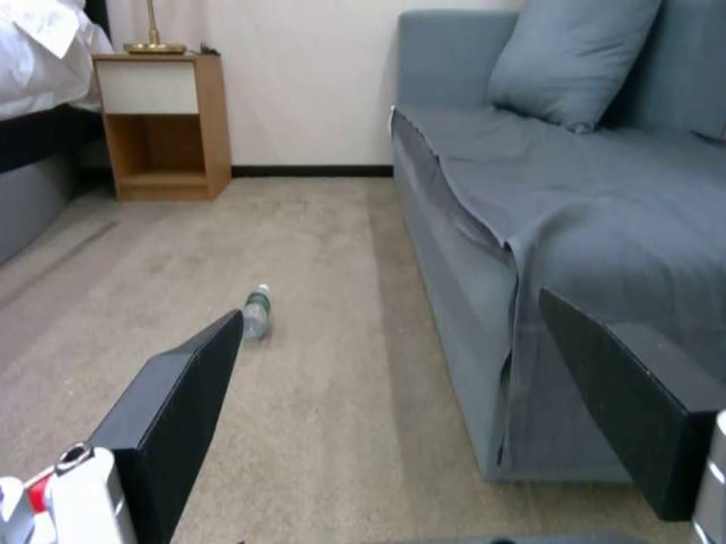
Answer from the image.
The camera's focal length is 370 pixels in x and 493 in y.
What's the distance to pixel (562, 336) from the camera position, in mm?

Its depth is about 120 millimetres.

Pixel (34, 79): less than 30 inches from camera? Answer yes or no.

No.

